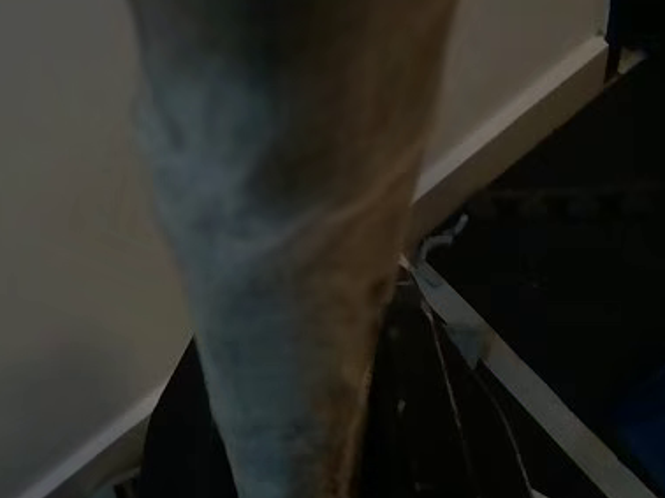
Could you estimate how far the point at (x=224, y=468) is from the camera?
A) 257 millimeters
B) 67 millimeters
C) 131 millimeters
B) 67 millimeters
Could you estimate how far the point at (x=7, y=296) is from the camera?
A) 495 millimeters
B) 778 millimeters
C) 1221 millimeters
A) 495 millimeters
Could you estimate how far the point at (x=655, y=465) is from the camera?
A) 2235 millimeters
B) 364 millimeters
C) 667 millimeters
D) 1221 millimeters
C) 667 millimeters
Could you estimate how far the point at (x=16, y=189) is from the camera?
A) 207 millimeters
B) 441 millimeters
B) 441 millimeters
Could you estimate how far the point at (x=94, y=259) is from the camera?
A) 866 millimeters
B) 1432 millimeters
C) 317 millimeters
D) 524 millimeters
D) 524 millimeters
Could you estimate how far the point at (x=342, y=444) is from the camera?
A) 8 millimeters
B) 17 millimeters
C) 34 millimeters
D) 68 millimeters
D) 68 millimeters
